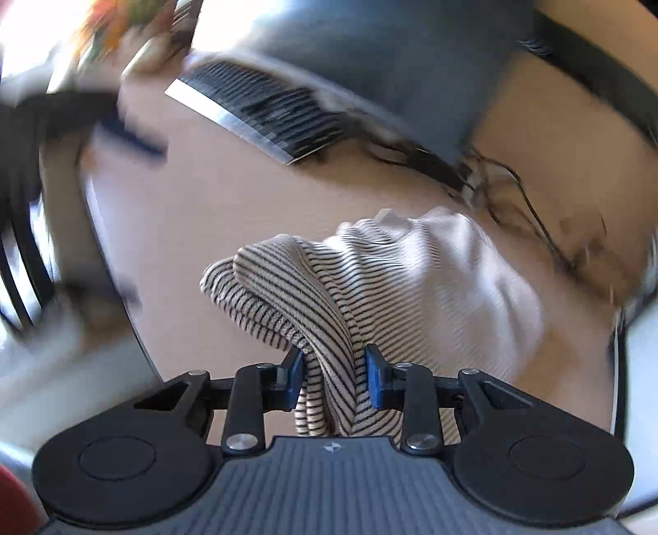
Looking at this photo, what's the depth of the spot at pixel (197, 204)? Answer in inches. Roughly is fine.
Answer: ~12 inches
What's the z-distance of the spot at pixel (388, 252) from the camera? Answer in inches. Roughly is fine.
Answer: ~10 inches
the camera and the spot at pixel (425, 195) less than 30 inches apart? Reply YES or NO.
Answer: YES
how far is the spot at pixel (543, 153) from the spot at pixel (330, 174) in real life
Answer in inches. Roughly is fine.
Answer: ~14 inches
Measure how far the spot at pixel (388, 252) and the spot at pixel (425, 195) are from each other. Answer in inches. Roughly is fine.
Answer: ~10 inches
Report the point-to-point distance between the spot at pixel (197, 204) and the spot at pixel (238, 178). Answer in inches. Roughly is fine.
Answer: ~3 inches
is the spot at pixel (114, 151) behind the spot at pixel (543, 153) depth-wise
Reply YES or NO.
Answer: NO
